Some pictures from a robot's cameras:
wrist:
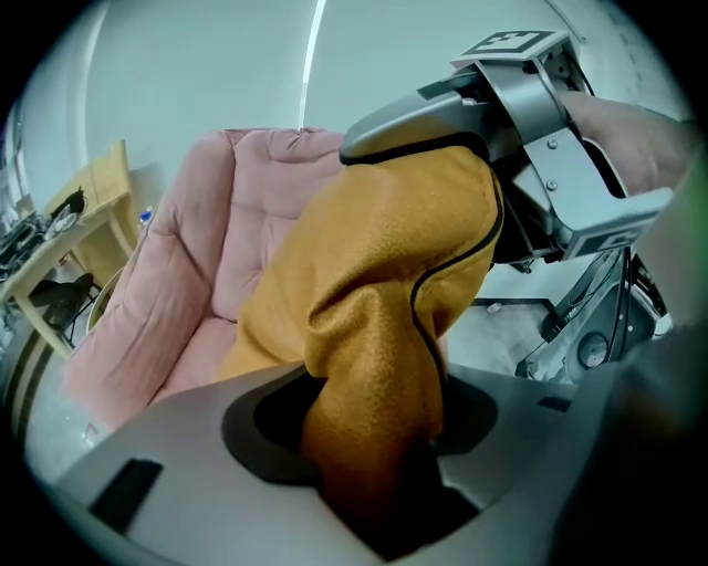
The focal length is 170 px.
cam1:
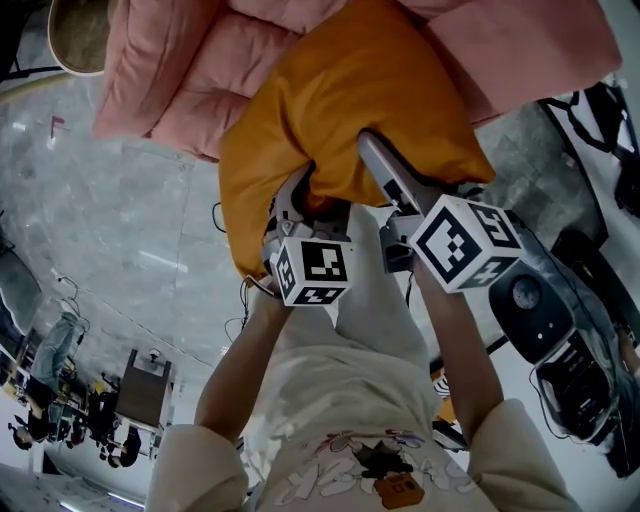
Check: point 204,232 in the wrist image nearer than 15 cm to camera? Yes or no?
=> No
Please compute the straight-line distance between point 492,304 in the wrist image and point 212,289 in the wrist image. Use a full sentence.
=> The distance from point 492,304 in the wrist image to point 212,289 in the wrist image is 170.2 cm.
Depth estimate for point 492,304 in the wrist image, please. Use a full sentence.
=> Looking through the camera, point 492,304 in the wrist image is about 114.0 cm away.
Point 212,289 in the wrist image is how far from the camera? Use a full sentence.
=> From the lens, point 212,289 in the wrist image is about 35.6 cm away.
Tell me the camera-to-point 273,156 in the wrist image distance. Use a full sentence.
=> The estimated depth of point 273,156 in the wrist image from the camera is 32.3 cm.
